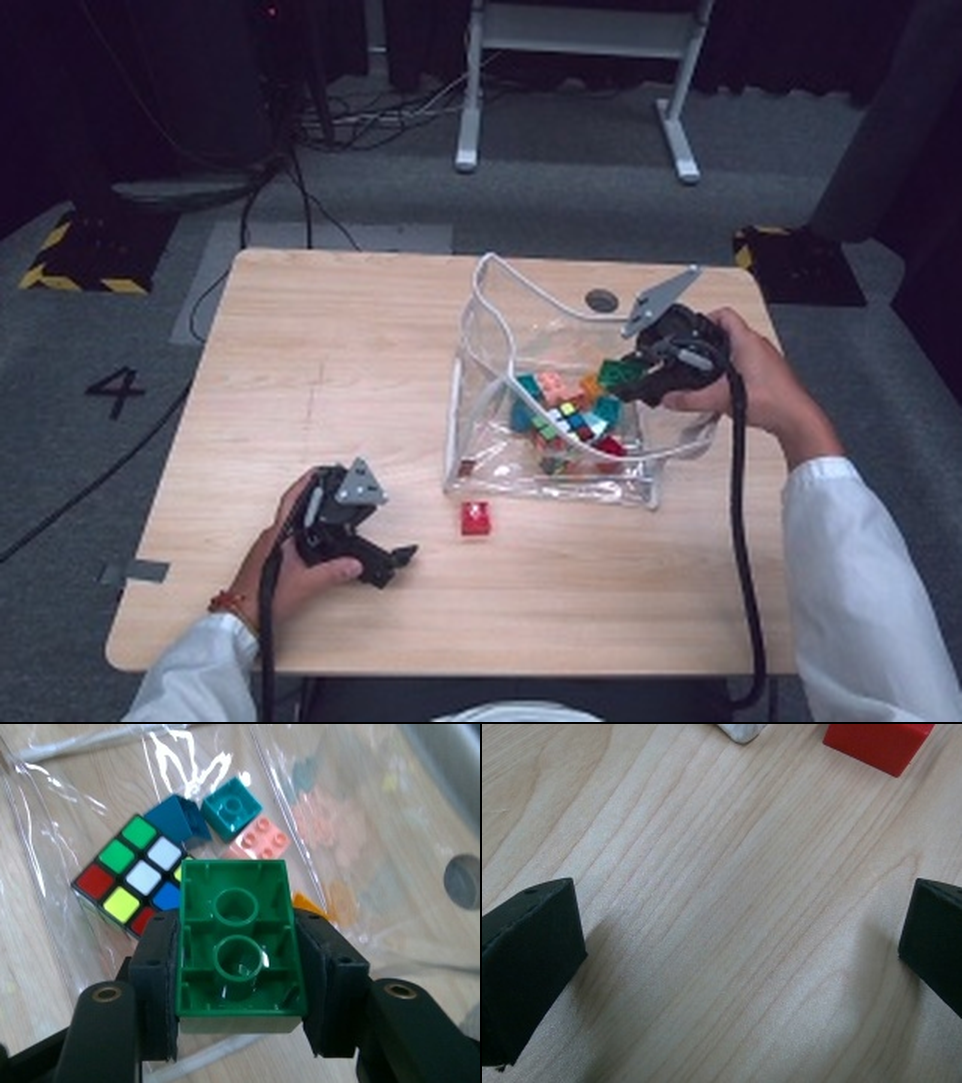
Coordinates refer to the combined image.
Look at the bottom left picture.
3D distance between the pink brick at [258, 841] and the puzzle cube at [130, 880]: 10.4 centimeters.
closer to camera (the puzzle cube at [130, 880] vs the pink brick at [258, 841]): The puzzle cube.
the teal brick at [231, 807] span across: 3.6 centimeters.
